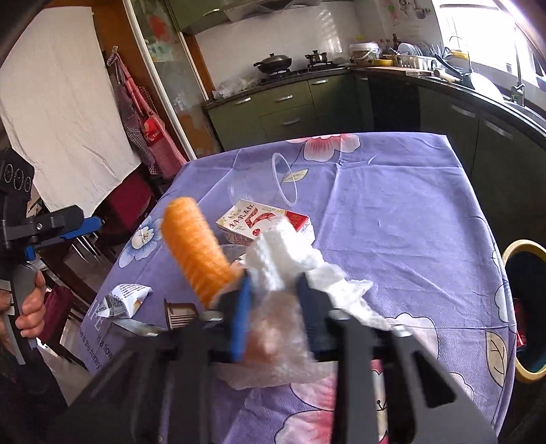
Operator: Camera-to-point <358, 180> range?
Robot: ~29.5 centimeters
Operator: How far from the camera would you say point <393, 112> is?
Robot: ~98.3 centimeters
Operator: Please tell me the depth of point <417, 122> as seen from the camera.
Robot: ~78.4 centimeters
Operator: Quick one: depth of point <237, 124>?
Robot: ~163.2 centimeters
